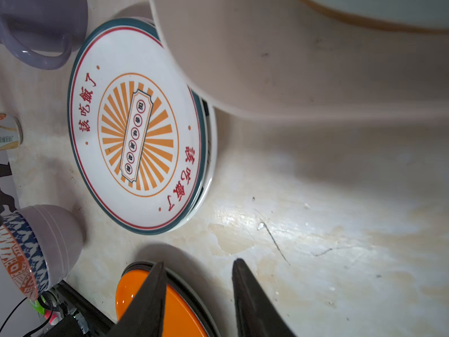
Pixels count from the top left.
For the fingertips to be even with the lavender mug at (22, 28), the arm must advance 14.0 cm.
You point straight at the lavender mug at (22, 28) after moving 15.4 cm left and 11.0 cm up.
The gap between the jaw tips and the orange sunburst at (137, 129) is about 13.4 cm.
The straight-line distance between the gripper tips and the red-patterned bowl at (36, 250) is 25.2 cm.
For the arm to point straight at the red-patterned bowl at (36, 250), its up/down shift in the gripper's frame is 11.1 cm down.
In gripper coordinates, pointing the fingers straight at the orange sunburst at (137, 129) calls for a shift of 5.8 cm left and 3.1 cm up.
